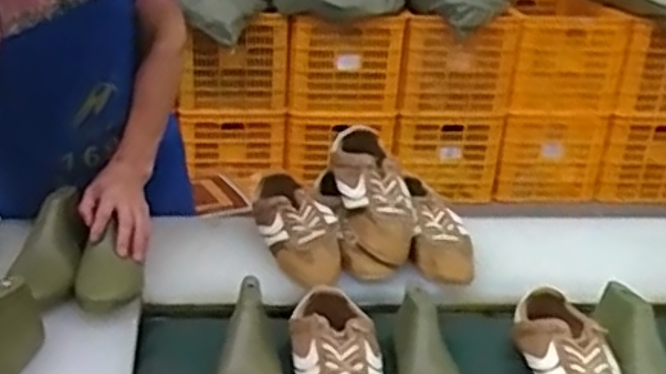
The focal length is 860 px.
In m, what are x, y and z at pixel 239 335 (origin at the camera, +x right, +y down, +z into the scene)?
(-0.115, 0.182, 1.037)

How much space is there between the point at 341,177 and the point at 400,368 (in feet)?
1.266

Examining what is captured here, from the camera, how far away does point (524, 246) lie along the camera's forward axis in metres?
1.445

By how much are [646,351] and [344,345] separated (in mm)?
371

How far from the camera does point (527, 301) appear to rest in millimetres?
1179

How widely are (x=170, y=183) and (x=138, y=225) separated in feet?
1.141

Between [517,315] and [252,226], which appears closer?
[517,315]

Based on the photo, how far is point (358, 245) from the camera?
1.272m

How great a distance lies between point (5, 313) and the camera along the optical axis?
3.118 feet

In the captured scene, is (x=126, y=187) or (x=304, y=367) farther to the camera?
(x=126, y=187)

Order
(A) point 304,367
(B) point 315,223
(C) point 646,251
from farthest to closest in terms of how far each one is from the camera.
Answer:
(C) point 646,251 → (B) point 315,223 → (A) point 304,367

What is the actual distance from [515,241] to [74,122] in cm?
73.6

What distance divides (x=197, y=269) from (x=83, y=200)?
0.189 meters

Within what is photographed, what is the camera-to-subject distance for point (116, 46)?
1.235m

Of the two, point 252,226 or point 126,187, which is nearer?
point 126,187

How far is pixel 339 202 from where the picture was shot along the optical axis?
136.4cm

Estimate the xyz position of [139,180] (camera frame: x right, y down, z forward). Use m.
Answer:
(-0.286, -0.010, 1.253)

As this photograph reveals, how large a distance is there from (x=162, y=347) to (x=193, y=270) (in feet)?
0.418

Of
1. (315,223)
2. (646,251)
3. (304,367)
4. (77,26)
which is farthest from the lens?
(646,251)

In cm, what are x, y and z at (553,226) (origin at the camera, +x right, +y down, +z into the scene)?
(37.7, 7.0, 151.8)

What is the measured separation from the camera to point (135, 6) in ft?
4.039

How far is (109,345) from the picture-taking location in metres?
1.060

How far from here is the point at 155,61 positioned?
1.288 meters
